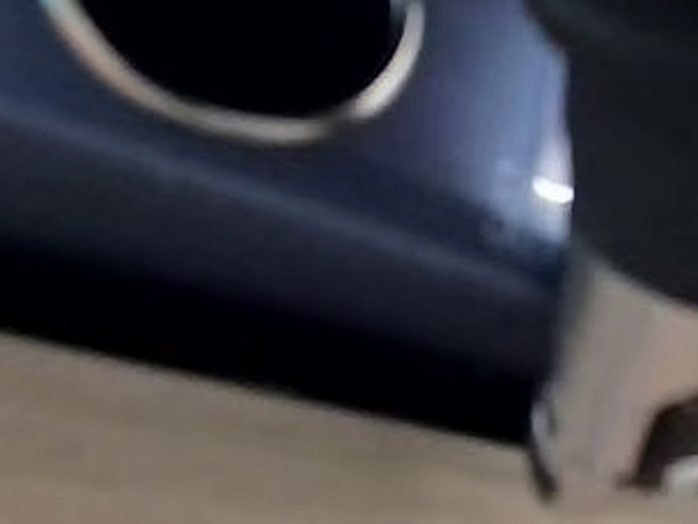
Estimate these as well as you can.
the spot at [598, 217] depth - 61 mm
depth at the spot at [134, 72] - 81 mm
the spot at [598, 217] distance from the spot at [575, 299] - 14 mm
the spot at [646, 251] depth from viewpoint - 60 mm
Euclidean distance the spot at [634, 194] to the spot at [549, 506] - 57 mm
